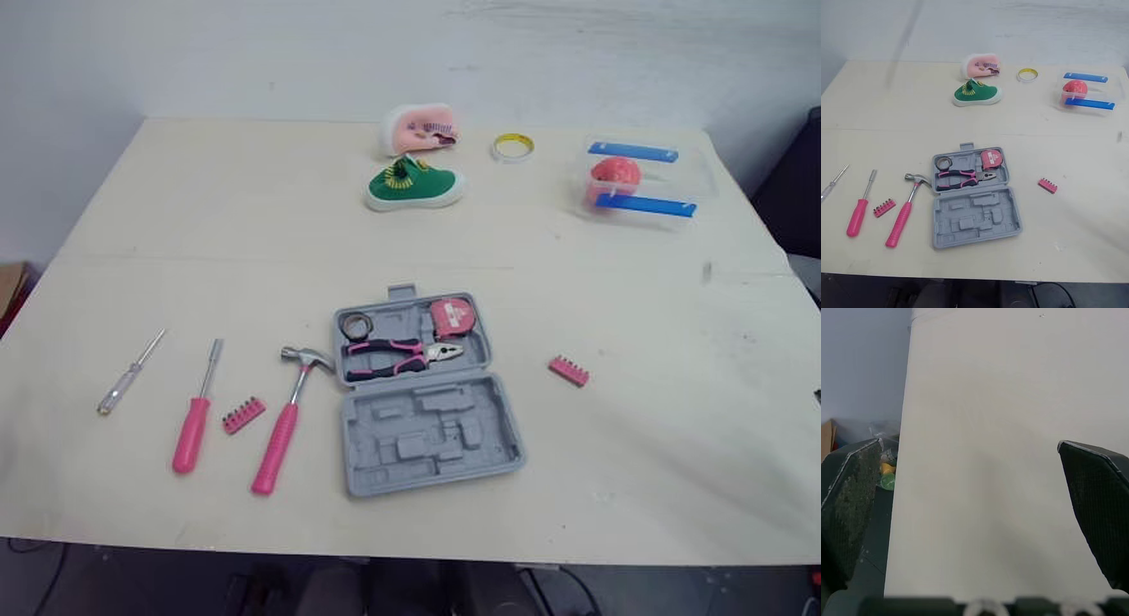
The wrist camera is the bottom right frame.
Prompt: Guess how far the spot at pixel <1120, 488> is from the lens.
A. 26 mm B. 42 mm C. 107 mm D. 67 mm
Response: D. 67 mm

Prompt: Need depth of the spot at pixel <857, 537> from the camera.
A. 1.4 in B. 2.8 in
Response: B. 2.8 in

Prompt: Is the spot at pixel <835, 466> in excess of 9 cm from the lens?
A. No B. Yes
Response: A. No

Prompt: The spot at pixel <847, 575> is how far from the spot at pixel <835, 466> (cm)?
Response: 3.0 cm.

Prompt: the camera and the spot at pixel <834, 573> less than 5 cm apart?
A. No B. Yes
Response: A. No

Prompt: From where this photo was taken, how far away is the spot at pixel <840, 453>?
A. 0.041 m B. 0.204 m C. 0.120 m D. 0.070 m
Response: D. 0.070 m

